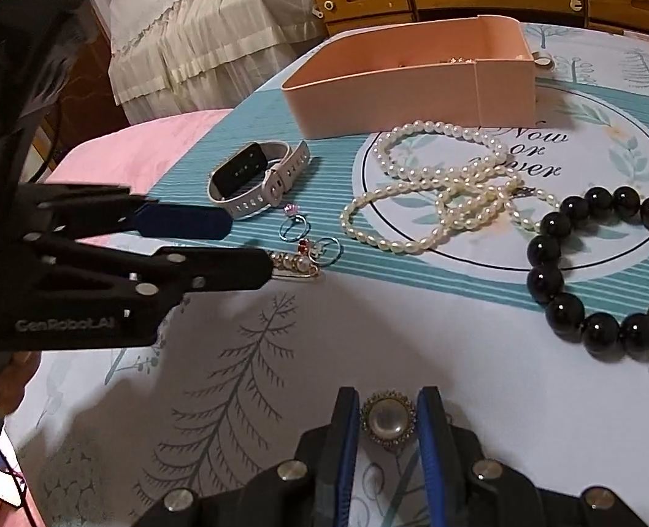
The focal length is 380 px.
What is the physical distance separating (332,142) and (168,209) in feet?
0.432

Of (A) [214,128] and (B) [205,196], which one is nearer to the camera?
(B) [205,196]

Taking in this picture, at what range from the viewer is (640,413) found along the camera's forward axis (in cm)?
8.6

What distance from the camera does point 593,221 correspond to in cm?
14.2

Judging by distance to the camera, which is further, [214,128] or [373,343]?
[214,128]

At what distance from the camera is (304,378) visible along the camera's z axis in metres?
0.148

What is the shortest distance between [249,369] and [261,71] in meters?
1.393

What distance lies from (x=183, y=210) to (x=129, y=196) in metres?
0.032

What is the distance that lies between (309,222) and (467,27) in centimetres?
23.3

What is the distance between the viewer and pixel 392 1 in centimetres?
92.3

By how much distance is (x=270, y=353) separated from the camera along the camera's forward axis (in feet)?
0.533

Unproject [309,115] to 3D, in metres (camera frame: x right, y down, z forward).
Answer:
(-0.014, -0.108, 0.260)

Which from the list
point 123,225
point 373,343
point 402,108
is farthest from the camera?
point 402,108

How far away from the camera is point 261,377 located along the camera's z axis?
0.156 m

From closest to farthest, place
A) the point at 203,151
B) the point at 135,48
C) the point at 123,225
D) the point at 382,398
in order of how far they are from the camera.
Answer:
the point at 382,398
the point at 123,225
the point at 203,151
the point at 135,48

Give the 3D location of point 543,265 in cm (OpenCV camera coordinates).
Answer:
(8.3, 0.0, 12.6)

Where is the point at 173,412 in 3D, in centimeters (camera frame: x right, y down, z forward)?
(-7.6, 6.9, 16.1)

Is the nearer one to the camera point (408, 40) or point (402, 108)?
point (402, 108)

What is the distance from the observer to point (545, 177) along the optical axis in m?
0.171

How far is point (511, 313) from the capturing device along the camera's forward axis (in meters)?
0.131

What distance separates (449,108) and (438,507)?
22.3 centimetres

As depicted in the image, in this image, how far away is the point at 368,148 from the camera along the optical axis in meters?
0.241

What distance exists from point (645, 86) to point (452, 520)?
1.129 ft
